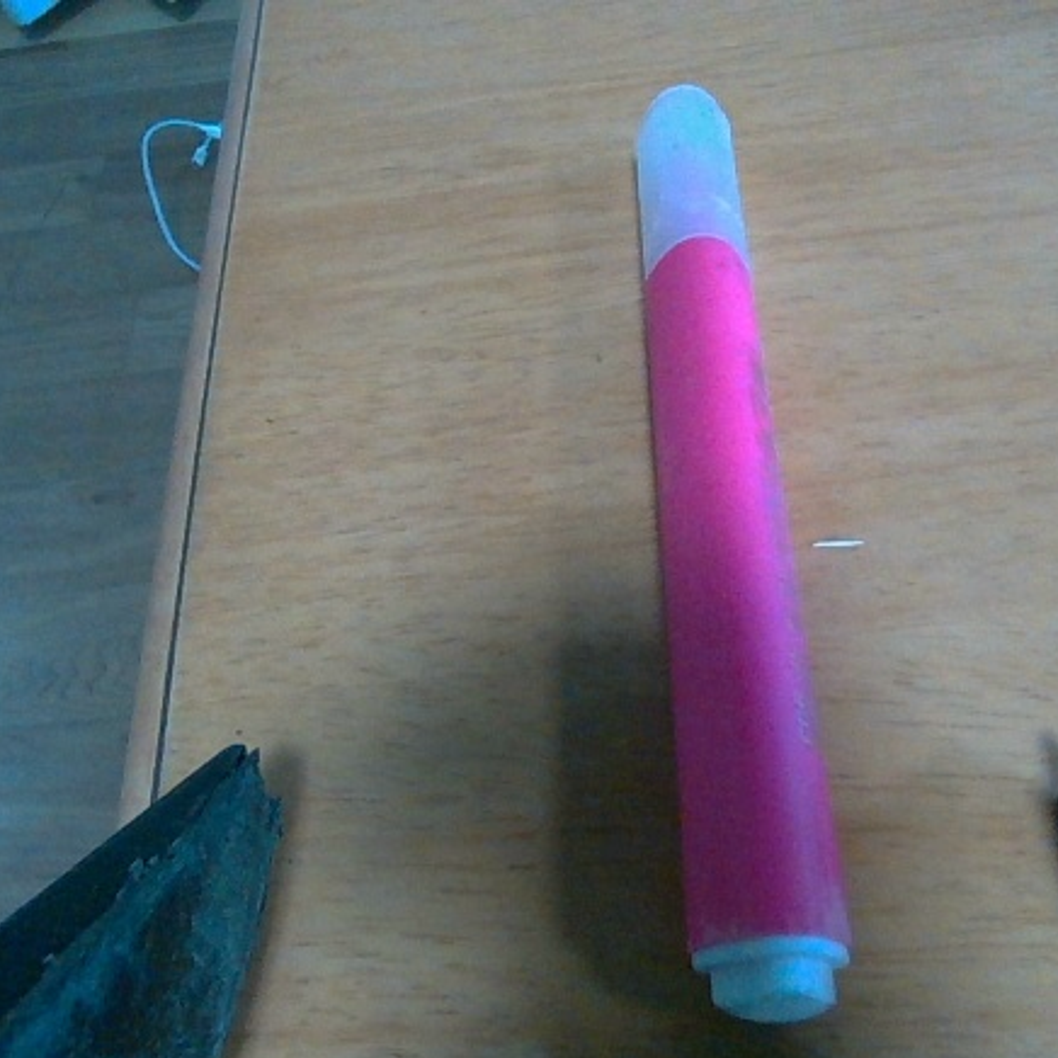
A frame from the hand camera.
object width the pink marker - 0.014 m
